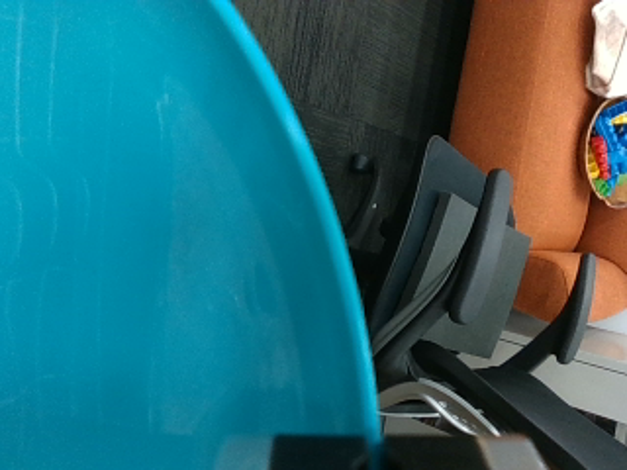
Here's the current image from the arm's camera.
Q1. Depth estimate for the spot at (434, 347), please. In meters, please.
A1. 1.04 m

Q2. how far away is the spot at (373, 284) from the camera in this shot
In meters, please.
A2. 1.18 m

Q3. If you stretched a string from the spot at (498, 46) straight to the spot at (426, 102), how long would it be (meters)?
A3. 0.31 m

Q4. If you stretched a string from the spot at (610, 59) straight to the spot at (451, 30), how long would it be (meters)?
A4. 0.51 m

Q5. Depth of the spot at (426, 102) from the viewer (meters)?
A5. 1.91 m

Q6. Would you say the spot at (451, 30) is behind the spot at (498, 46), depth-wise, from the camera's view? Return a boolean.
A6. True

